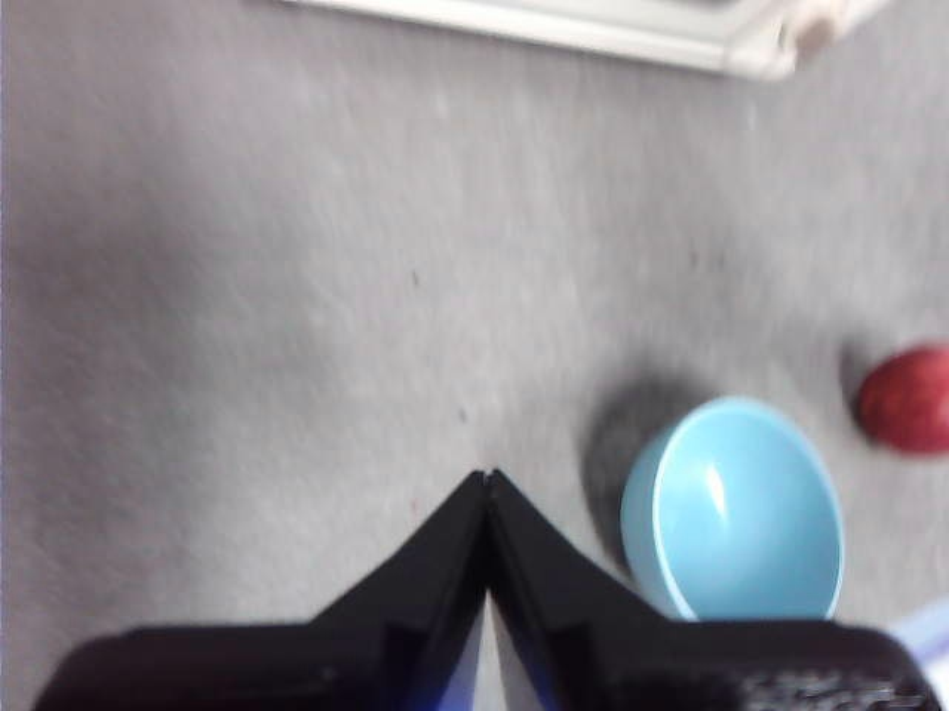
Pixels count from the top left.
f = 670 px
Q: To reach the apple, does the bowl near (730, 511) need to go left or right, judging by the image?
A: Right.
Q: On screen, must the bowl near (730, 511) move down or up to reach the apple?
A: Up.
